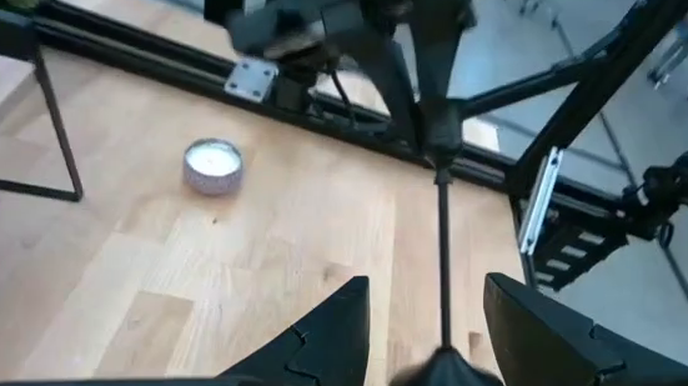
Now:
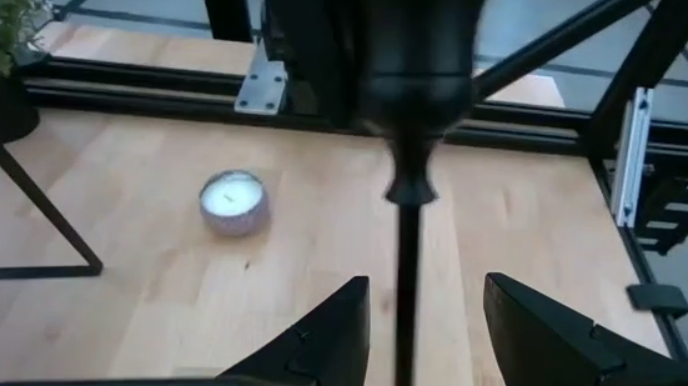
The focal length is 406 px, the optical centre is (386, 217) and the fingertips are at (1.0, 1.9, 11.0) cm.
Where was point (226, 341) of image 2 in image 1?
[188, 279]
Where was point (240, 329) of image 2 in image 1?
[201, 271]
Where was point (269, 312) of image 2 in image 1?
[228, 263]
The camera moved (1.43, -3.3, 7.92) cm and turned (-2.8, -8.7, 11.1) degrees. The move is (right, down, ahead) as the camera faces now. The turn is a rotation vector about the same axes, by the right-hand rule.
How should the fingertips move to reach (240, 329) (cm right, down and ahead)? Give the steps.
In image 1: (201, 271)
Lens distortion: small
Without the rotation = (201, 271) rotated by (2.8, 8.7, -11.1) degrees = (283, 275)
Disparity in y = 275 - 329 = -54 px
Pixels from centre = 275 - 217 = 58 px
Depth = (focal length * move down - pixels from centre * move ahead) / disparity = (406 * (-3.3) - 58 * 7.92) / (-54) = (-1339.8 - 459.36) / (-54) = -1799.16 / (-54) = 33.3 cm
Right of the camera = (x - centre x) * depth / focal length = (240 - 386) * 33.3 / 406 = -12.0 cm
Down from the camera = (y - centre y) * depth / focal length = (329 - 217) * 33.3 / 406 = 9.2 cm
From the fingertips = (right, down, depth) - fingertips = (-12.0, 9.2, 33.3) - (1.0, 1.9, 11.0) = (-13.0, 7.3, 22.3) cm
Between the fingers? no
